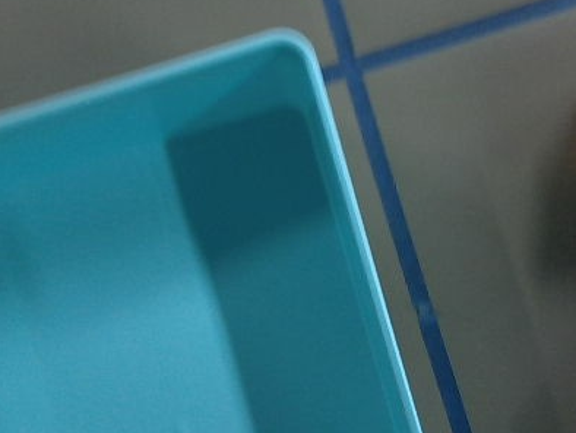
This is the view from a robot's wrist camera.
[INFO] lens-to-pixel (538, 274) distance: 14.2 inches
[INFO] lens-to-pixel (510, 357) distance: 14.2 inches
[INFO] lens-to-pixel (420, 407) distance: 14.4 inches
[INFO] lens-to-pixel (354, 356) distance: 14.5 inches
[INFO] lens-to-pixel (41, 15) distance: 15.1 inches
